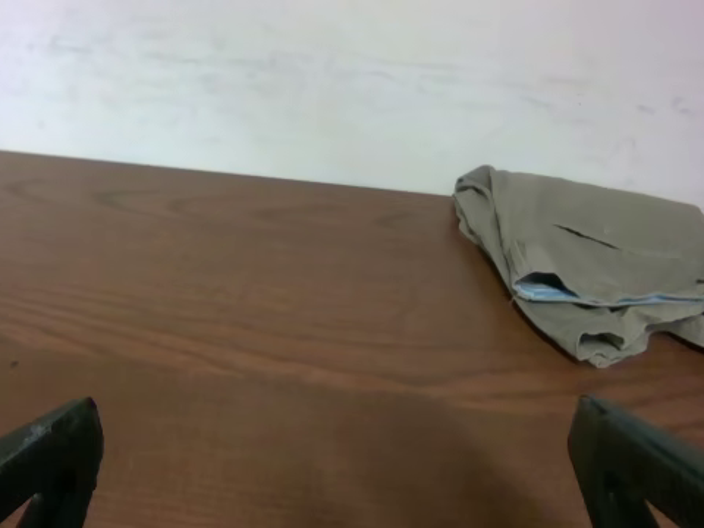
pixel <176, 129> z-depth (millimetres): 600
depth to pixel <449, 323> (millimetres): 398
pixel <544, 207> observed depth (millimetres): 488
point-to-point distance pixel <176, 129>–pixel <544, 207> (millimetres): 450
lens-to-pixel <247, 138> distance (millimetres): 598
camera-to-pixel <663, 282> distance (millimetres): 423
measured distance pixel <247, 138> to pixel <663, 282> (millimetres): 475
